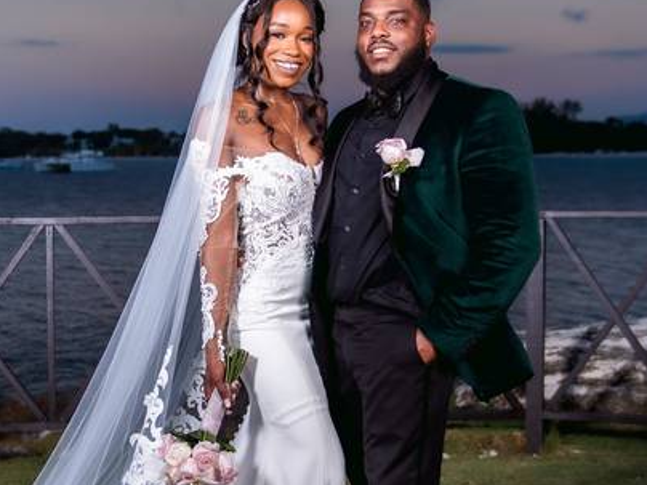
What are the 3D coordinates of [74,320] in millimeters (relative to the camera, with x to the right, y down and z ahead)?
(-5244, 1651, 24135)

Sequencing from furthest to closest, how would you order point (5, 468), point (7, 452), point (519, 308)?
point (519, 308) > point (7, 452) > point (5, 468)

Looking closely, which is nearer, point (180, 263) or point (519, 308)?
point (180, 263)

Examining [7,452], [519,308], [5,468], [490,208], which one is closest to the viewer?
[490,208]

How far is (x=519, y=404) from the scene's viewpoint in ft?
25.6

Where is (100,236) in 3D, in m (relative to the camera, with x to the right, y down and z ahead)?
(-10.20, -0.30, 52.48)

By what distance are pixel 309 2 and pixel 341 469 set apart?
52.8 inches

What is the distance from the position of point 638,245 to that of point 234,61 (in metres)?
47.0

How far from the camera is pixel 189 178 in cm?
352

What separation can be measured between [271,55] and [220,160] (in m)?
0.34

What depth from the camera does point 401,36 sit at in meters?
3.22

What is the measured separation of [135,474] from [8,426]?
356cm

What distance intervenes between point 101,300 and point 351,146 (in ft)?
85.0

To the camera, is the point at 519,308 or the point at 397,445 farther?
the point at 519,308

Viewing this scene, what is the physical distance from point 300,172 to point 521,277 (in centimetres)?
71

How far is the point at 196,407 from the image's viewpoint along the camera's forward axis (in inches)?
140

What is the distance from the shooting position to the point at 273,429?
11.1 feet

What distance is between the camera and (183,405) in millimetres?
3675

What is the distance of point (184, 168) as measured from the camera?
11.7 ft

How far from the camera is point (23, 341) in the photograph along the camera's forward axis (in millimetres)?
21785

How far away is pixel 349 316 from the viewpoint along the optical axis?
11.0ft

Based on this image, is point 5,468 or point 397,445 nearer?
point 397,445

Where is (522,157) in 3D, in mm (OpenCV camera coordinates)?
(521, -224, 3147)
